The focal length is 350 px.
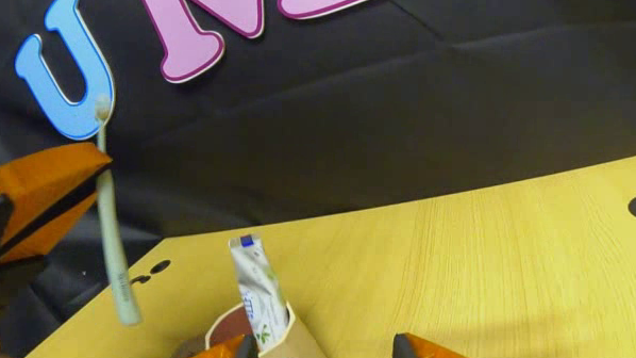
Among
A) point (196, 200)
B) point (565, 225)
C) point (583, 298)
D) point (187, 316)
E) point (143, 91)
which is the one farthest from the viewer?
point (196, 200)

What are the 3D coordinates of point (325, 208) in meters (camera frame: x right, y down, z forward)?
(0.014, 0.056, 0.574)

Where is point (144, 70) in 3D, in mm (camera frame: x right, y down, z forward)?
(-274, -195, 467)

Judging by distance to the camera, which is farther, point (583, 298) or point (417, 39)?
point (417, 39)

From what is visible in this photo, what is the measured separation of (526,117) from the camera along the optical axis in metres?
0.376

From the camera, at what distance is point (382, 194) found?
0.525m

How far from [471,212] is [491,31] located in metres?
0.264

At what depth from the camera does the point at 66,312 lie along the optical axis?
777 millimetres

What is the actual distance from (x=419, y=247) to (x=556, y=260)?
0.173 meters

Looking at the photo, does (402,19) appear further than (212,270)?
No

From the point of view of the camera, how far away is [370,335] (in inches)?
11.57

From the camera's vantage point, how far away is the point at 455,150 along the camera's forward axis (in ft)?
1.439

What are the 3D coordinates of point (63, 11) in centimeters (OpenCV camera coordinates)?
(-46.2, -35.0, 41.7)

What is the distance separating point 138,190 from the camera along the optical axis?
668 mm

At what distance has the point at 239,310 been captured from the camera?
26.0 cm

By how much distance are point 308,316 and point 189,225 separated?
0.471 meters

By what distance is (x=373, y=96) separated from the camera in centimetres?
41.8

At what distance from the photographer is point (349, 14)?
0.358 meters

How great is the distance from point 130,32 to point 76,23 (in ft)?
0.480

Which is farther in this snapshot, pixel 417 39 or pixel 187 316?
pixel 187 316

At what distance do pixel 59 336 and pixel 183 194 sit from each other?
0.462 meters

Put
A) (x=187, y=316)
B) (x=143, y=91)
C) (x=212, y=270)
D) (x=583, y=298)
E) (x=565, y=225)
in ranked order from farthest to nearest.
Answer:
1. (x=212, y=270)
2. (x=143, y=91)
3. (x=187, y=316)
4. (x=565, y=225)
5. (x=583, y=298)

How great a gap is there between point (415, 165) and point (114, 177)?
0.618 metres
